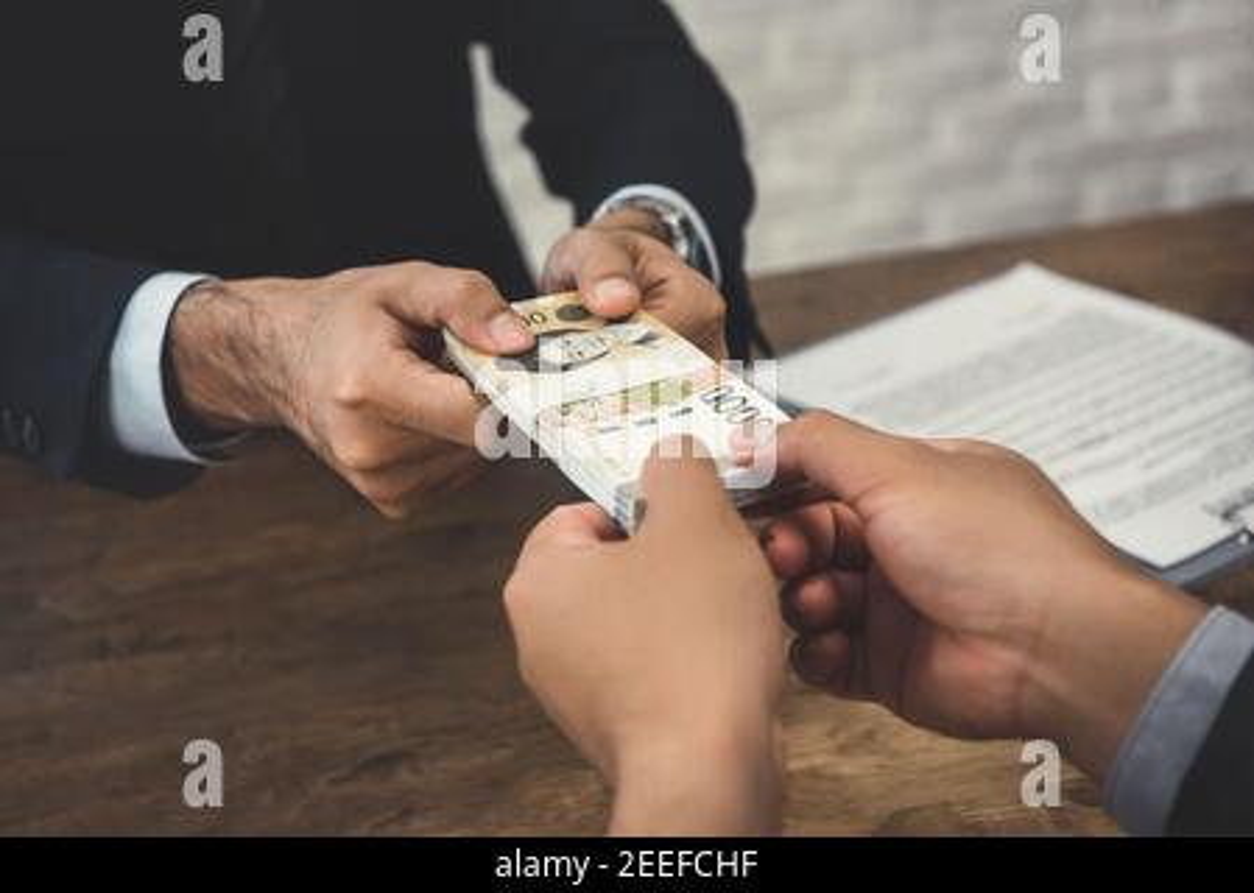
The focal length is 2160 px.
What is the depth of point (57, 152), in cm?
102.4
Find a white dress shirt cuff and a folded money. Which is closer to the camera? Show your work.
White dress shirt cuff: at (146, 372), depth ≈ 90.3 cm
Folded money: at (618, 400), depth ≈ 73.7 cm
Depths: 73.7 < 90.3
Closer to the camera: folded money
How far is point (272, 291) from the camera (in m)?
0.87
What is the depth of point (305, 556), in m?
0.90
